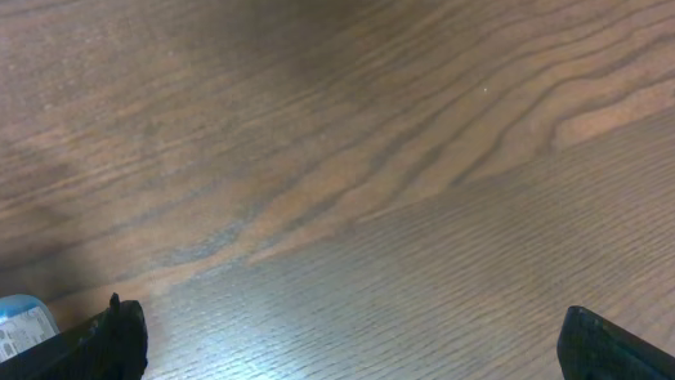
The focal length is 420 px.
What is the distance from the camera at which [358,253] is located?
0.274 metres

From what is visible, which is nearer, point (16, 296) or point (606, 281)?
point (16, 296)

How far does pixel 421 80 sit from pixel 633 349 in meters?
0.232

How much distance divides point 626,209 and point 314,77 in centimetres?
23.6

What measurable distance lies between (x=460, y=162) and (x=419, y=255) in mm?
68

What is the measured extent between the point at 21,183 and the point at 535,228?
0.333 m

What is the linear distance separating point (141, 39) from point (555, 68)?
0.919 feet

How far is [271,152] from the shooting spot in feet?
0.895

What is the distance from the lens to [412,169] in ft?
0.911

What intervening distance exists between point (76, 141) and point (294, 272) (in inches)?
6.29

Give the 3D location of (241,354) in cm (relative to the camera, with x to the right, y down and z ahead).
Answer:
(-6.1, 10.5, 26.8)

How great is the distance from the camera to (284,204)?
0.893 ft

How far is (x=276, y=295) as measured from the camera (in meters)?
0.270

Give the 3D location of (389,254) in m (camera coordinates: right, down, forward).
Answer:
(0.035, 0.042, 0.275)

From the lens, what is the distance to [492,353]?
0.912 feet

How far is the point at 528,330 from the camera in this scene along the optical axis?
0.280 metres

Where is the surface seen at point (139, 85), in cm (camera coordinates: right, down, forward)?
(-12.6, -6.7, 26.9)

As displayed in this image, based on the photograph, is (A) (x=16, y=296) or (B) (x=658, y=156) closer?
(A) (x=16, y=296)

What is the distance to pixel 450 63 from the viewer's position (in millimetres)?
281

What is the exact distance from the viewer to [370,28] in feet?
0.915

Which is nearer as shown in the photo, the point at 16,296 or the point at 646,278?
the point at 16,296
